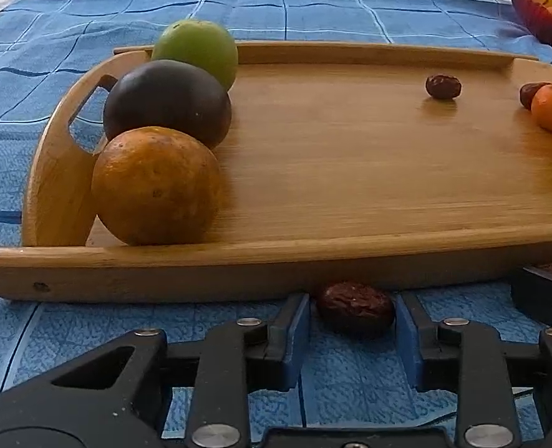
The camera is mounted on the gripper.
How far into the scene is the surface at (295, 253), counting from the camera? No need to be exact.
0.16 meters.
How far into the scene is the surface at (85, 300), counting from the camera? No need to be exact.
0.17 meters.
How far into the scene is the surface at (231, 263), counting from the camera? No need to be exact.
0.16 meters.
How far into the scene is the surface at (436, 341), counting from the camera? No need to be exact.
0.10 meters.
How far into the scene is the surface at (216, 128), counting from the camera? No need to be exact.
0.22 meters.
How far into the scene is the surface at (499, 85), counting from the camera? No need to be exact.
0.34 meters.
